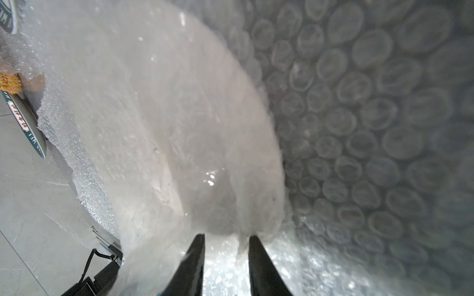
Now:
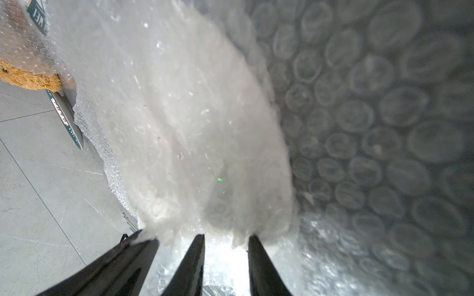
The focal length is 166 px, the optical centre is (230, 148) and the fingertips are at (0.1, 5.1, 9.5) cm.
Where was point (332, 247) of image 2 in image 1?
[319, 239]
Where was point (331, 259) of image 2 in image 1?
[318, 250]
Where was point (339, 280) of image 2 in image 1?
[324, 270]
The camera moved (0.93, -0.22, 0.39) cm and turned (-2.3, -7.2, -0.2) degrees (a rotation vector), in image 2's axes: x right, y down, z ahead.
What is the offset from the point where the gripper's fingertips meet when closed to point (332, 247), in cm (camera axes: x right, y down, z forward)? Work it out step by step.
In image 1: (319, 239)
Lens distortion: small
With the camera's turn undone = (319, 239) rotated by (2.3, 7.2, 0.2) degrees = (345, 238)
Disparity in x = 345 - 332 = 13 px
Pixels from centre = 345 - 230 = 115 px
Depth = (focal length * move right - pixels from centre * move ahead) / disparity = (166 * 0.93 - 115 * 0.39) / 13 = (154.38 - 44.85) / 13 = 109.53 / 13 = 8.4 cm
Right of the camera: about 5.2 cm
Down from the camera: about 4.7 cm
Offset = (right, down, depth) - fingertips = (5.2, 4.7, 8.4) - (0.1, 5.1, 9.5) = (5.1, -0.4, -1.1) cm
Between the fingers? no
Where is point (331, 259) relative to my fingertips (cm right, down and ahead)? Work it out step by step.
In image 1: (318, 250)
Lens distortion: small
With the camera's turn undone = (318, 250) rotated by (2.3, 7.2, 0.2) degrees = (344, 249)
Disparity in x = 344 - 331 = 13 px
Pixels from centre = 344 - 230 = 114 px
Depth = (focal length * move right - pixels from centre * move ahead) / disparity = (166 * 0.93 - 114 * 0.39) / 13 = (154.38 - 44.46) / 13 = 109.92 / 13 = 8.5 cm
Right of the camera: about 5.2 cm
Down from the camera: about 5.3 cm
Offset = (right, down, depth) - fingertips = (5.2, 5.3, 8.5) - (0.1, 5.1, 9.5) = (5.1, 0.2, -1.0) cm
Between the fingers? no
